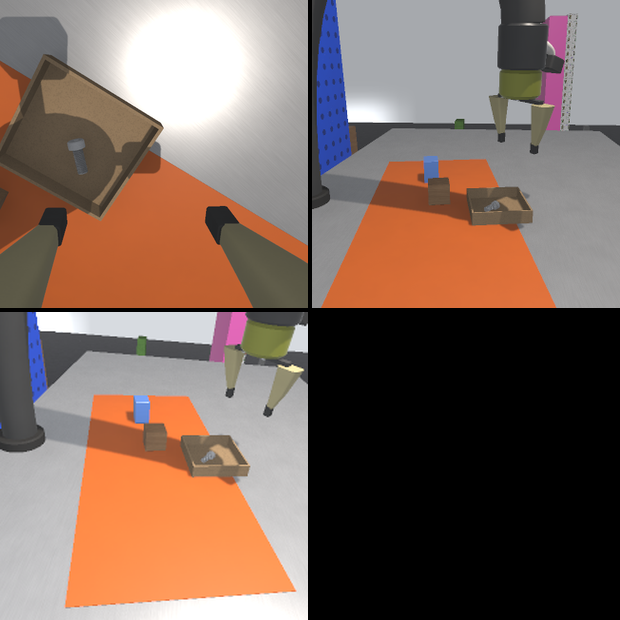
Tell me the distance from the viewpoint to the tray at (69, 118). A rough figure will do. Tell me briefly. Close to 243 mm.
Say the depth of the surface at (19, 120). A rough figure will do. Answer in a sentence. I'd estimate 232 mm.
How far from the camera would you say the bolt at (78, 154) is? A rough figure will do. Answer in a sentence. The depth is 242 mm.
